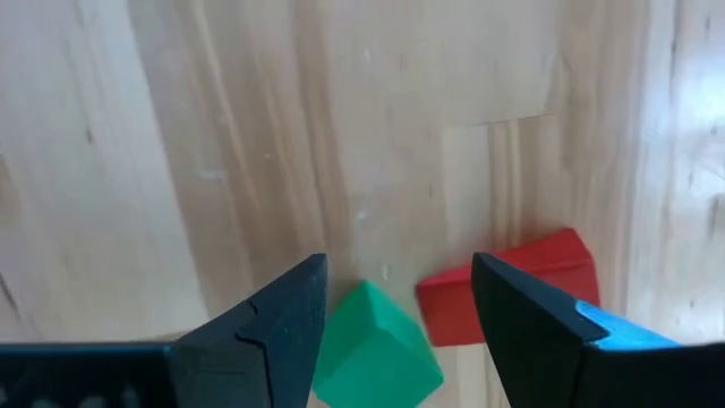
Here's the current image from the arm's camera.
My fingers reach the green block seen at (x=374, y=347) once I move 0.01m left, 0.02m down and 0.01m back.
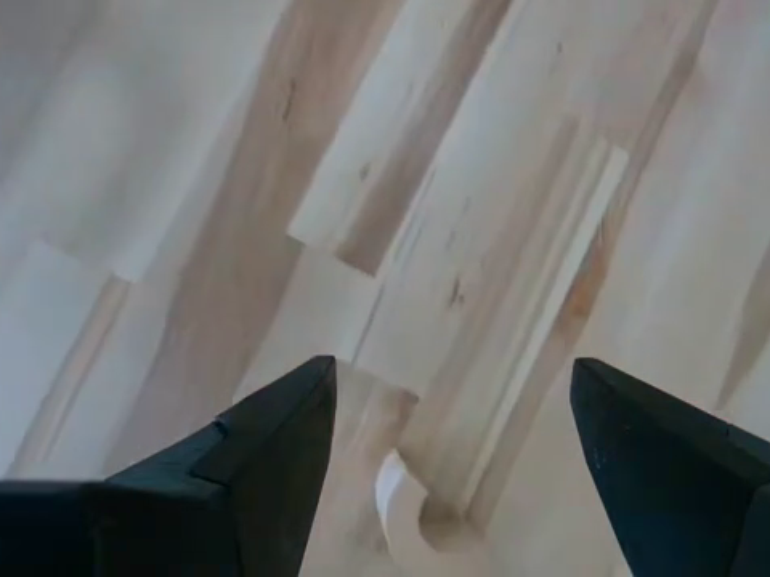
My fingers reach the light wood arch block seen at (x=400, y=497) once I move 0.02m left, 0.10m down and 0.08m forward.
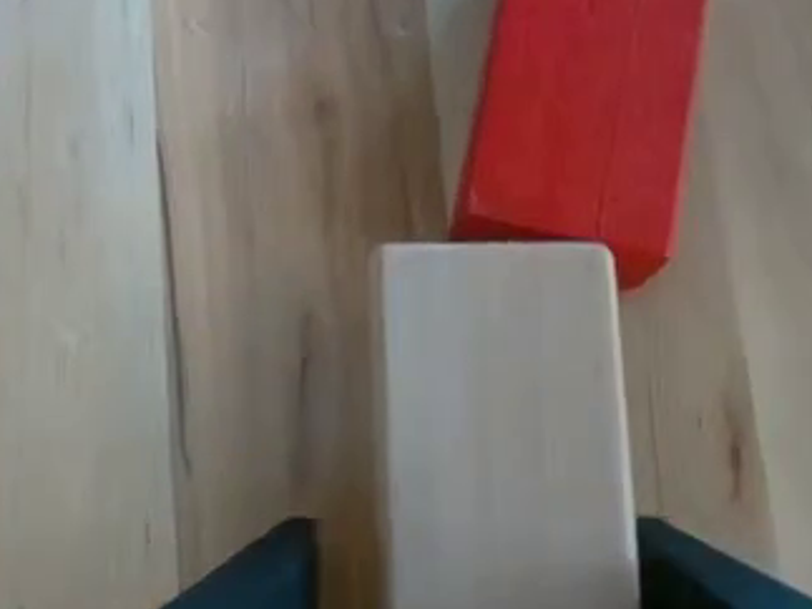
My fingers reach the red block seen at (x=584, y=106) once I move 0.02m right, 0.06m up and 0.03m forward.
